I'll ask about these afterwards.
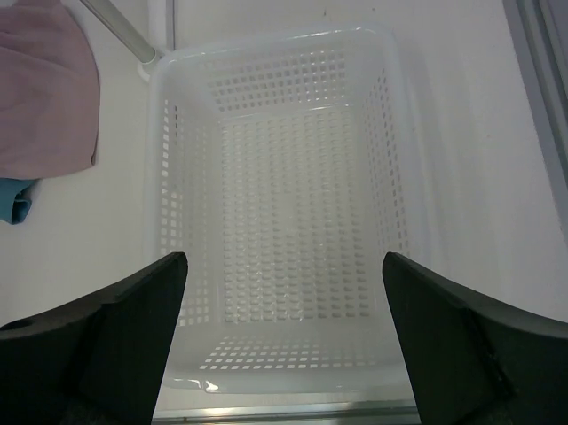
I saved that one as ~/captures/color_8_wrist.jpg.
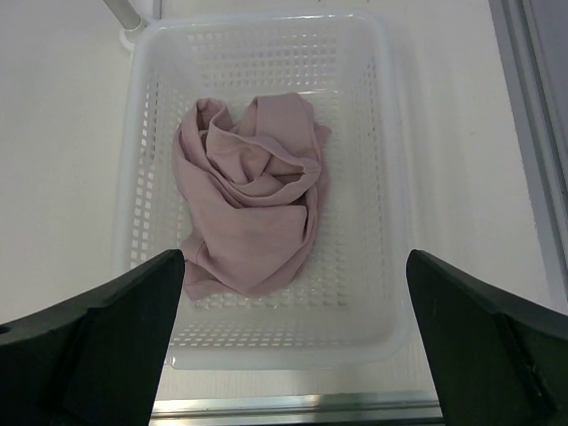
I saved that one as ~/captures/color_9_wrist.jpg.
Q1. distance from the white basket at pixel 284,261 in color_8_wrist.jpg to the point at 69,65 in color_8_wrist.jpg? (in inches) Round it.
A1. 18 inches

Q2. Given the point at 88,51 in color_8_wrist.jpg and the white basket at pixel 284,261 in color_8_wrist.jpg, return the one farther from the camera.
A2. The point at 88,51 in color_8_wrist.jpg

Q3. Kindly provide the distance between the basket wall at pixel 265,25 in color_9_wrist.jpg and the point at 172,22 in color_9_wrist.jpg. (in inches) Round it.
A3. 4 inches

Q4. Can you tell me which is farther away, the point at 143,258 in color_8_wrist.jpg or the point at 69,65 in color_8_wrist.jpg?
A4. The point at 69,65 in color_8_wrist.jpg

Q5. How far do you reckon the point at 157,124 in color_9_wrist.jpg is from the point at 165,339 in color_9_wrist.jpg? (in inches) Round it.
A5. 13 inches

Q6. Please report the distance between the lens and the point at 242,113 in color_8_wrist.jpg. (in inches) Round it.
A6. 18 inches

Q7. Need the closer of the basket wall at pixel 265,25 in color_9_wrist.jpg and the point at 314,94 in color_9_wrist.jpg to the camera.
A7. The basket wall at pixel 265,25 in color_9_wrist.jpg

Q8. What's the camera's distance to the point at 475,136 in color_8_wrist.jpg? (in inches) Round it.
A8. 16 inches

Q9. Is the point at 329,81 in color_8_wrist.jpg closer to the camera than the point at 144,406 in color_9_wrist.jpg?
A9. Nope

